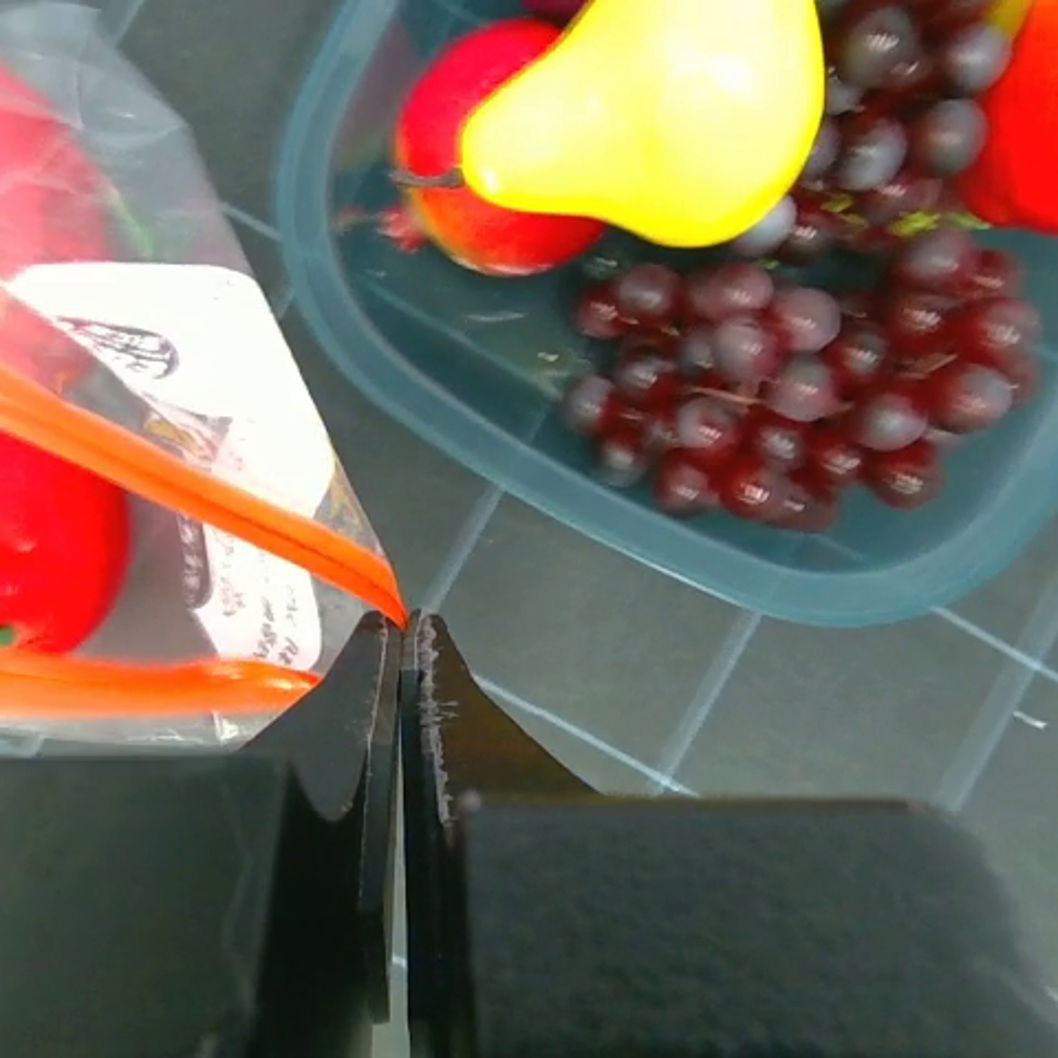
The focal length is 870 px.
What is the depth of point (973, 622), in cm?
33.1
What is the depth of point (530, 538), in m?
0.325
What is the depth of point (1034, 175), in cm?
23.8
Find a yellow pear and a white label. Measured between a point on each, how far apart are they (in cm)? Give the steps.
Yellow pear: at (657, 111), depth ≈ 19.5 cm
White label: at (184, 364), depth ≈ 17.9 cm
Gap in the image plane ≈ 12.0 cm
Depth gap = 19.5 - 17.9 = 1.6 cm
Straight-line distance = √(gap in the image plane² + depth gap²) = √(12.0² + 1.6²) = 12.1 cm
